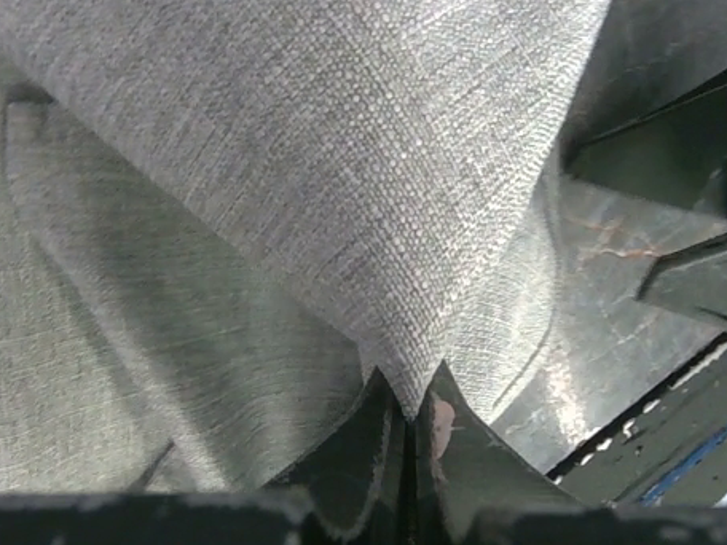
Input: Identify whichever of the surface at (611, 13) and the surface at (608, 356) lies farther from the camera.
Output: surface at (608, 356)
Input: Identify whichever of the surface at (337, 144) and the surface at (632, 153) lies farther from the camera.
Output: surface at (632, 153)
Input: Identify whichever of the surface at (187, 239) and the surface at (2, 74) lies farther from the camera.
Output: surface at (187, 239)
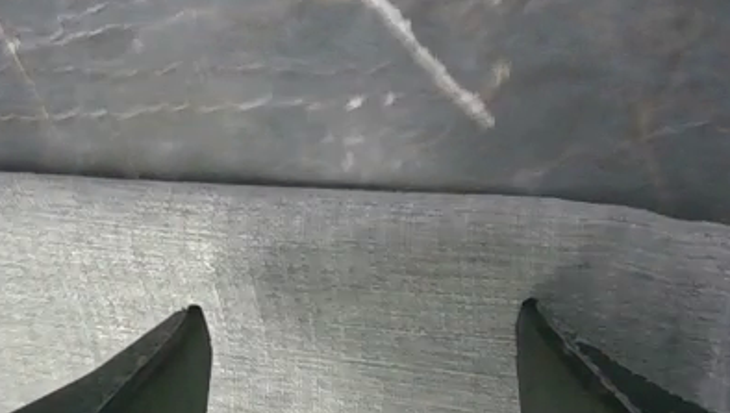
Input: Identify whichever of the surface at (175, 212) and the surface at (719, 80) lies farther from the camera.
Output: surface at (175, 212)
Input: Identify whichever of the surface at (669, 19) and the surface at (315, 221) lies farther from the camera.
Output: surface at (315, 221)
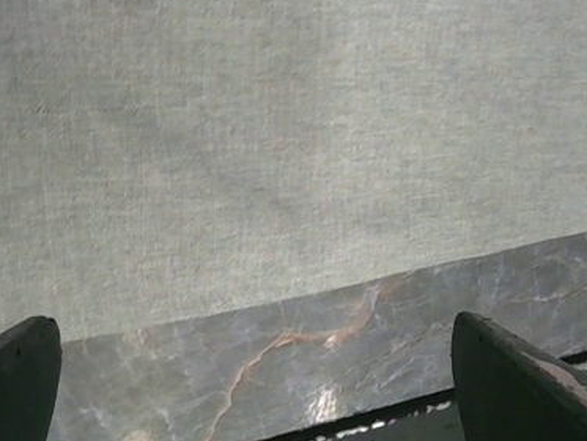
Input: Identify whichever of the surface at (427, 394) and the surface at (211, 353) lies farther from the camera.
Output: surface at (427, 394)
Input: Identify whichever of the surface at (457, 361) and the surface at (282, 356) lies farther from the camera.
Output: surface at (282, 356)
